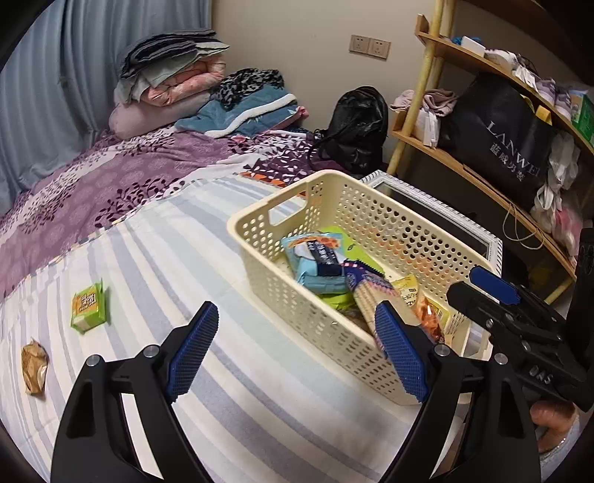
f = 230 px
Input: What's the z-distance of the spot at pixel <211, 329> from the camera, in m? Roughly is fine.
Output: 0.10 m.
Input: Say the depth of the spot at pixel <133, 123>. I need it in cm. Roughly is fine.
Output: I'd say 80 cm.
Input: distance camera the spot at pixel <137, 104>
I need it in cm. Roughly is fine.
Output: It's about 76 cm away.
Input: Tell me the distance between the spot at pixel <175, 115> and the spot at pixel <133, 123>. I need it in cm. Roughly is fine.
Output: That's roughly 22 cm.
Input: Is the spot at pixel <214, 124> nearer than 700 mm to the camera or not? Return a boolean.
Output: False
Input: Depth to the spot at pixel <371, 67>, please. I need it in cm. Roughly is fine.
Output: Depth: 67 cm.
